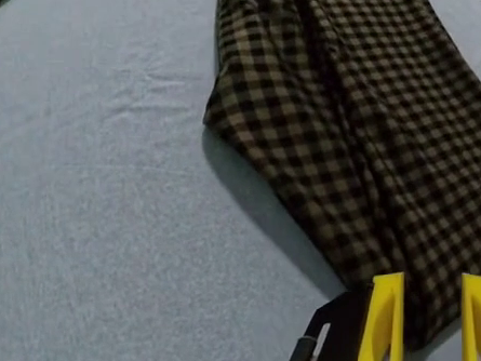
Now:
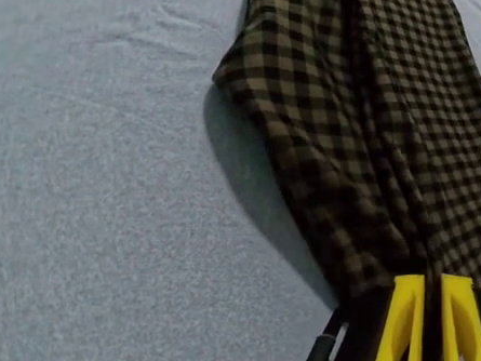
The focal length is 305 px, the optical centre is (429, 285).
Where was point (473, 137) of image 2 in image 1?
[457, 109]
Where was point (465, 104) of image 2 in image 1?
[444, 78]
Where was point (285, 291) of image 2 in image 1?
[294, 276]
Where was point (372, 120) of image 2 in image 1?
[346, 119]
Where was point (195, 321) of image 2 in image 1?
[223, 311]
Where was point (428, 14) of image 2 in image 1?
[390, 5]
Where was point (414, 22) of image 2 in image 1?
[377, 16]
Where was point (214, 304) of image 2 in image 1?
[237, 295]
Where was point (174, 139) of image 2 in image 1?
[185, 178]
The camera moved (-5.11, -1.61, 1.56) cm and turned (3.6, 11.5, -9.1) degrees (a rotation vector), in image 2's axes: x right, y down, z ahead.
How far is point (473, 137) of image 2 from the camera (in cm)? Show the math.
Match in image 1: (457, 109)
Lens distortion: too large to triangulate
Estimated depth ~ 32.1 cm
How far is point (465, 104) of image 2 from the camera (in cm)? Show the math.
Match in image 1: (444, 78)
Lens distortion: too large to triangulate
Estimated depth ~ 32.1 cm
